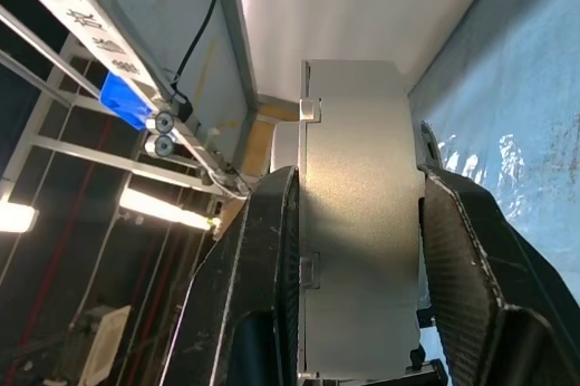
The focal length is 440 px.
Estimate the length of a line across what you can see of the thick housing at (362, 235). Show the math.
Real size ≈ 7.6 cm
Endpoints: (361, 61), (363, 378)
Apparent size = √((363 - 361)² + (378 - 61)²) = 317 px
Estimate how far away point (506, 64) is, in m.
0.543
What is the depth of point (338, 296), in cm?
9.4
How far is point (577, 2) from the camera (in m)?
0.406
